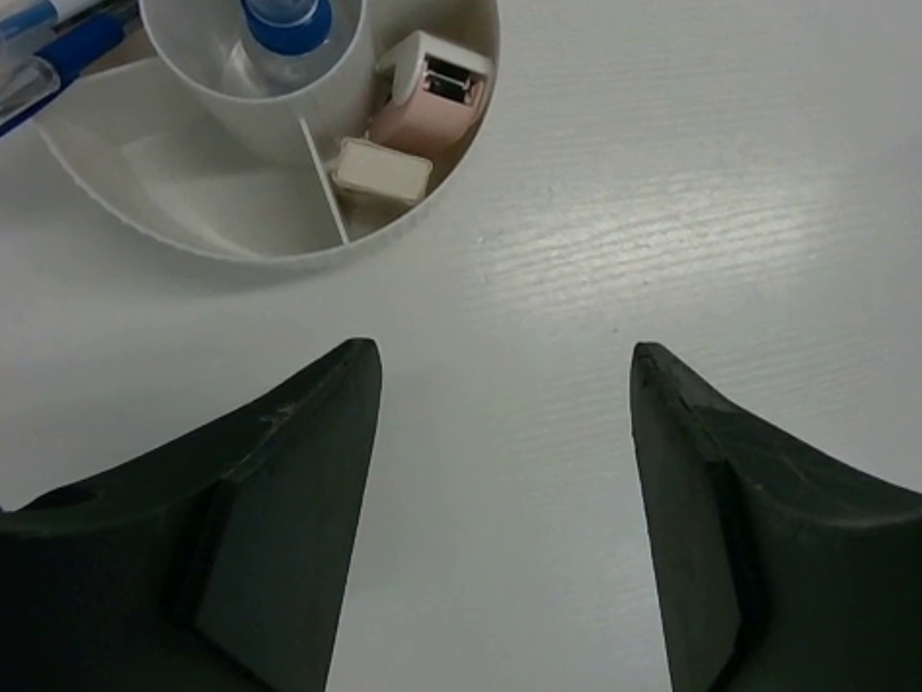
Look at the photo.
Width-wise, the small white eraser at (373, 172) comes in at 1.7 centimeters.
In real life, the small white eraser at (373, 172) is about 3.0 centimeters long.
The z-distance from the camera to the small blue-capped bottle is 20.6 centimeters.
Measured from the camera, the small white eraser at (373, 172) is 25.1 centimeters away.
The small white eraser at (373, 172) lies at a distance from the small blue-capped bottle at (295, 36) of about 5.6 centimeters.
